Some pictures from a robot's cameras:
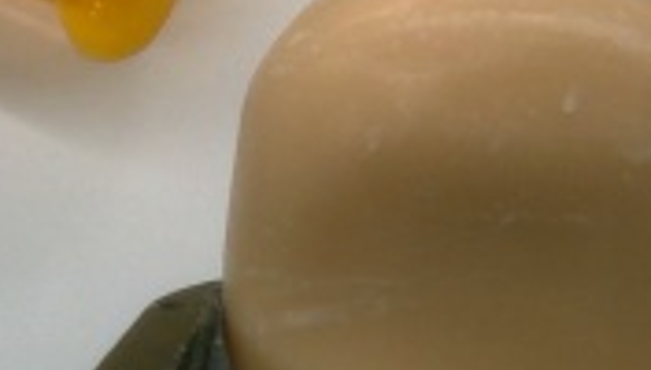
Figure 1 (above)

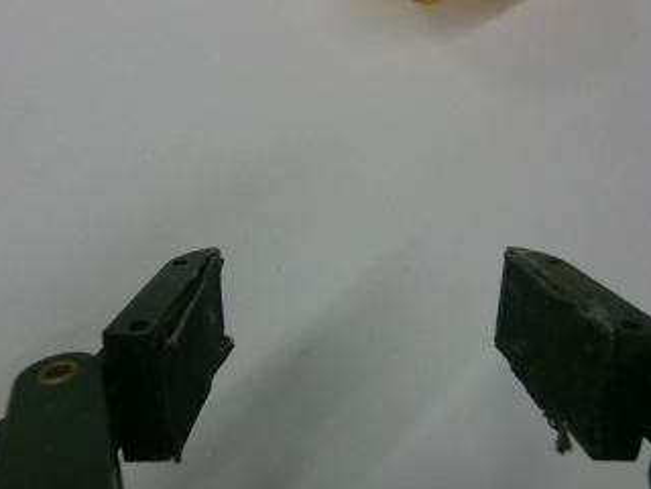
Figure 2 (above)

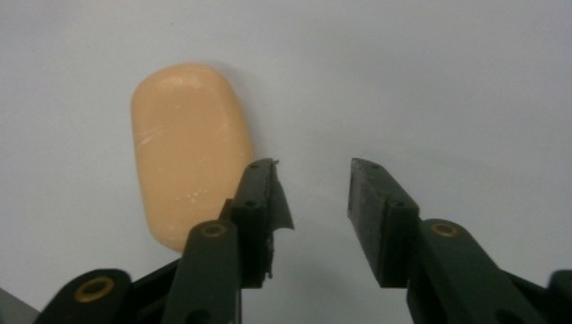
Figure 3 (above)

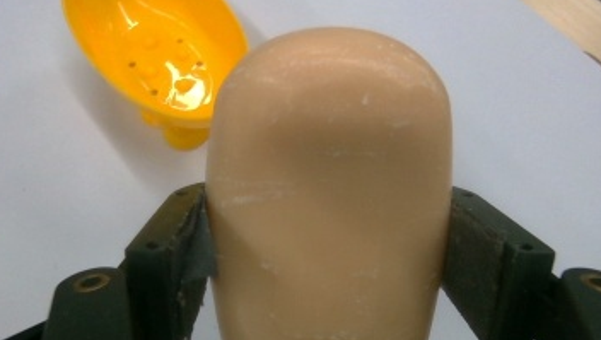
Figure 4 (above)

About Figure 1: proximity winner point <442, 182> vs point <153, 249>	point <442, 182>
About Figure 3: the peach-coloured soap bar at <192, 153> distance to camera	14 cm
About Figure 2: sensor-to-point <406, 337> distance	15 cm
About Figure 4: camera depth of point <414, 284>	8 cm
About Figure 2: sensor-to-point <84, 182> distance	16 cm
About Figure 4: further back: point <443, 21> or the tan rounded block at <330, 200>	point <443, 21>
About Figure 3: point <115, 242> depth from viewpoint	16 cm
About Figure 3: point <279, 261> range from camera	15 cm
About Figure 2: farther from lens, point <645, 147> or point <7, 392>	point <645, 147>
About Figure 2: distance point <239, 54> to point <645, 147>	19 cm
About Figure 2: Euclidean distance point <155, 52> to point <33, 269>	11 cm
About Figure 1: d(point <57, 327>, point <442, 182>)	15 cm
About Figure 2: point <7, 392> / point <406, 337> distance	12 cm
